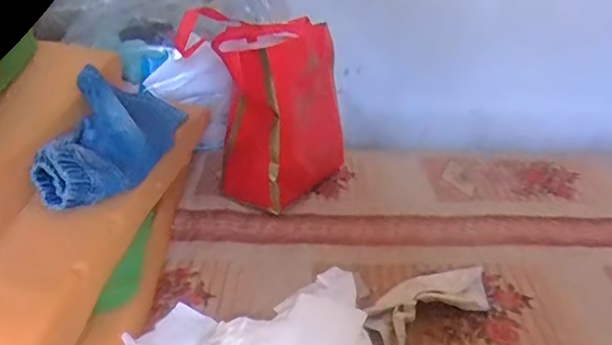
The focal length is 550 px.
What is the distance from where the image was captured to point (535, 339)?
777 millimetres

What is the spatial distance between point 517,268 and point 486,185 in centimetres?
25.3

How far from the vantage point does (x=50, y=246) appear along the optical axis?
2.069 feet

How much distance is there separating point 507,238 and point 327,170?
1.234ft

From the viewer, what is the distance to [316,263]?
35.54 inches

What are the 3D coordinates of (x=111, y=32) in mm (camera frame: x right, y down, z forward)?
(-403, -290, 1144)

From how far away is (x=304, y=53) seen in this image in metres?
1.018

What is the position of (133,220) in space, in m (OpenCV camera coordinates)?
(-0.222, 0.062, 0.713)

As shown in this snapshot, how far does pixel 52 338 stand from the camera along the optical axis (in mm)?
580

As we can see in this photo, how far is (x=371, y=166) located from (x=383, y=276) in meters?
0.329

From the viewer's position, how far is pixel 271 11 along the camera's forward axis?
4.166 ft

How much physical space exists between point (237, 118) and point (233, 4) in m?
0.323

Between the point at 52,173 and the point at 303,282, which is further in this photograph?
the point at 303,282

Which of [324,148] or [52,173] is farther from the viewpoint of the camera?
[324,148]

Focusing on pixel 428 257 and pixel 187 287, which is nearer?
pixel 187 287

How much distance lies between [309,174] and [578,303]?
532 millimetres

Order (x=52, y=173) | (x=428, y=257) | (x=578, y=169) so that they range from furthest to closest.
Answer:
(x=578, y=169) → (x=428, y=257) → (x=52, y=173)

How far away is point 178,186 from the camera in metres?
1.116

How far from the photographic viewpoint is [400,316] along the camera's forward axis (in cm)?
74.7

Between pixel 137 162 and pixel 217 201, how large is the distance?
290 mm

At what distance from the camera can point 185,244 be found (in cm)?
96.1

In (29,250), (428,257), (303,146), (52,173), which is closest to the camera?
(29,250)

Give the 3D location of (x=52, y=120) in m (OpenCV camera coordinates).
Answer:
(-0.349, -0.072, 0.760)
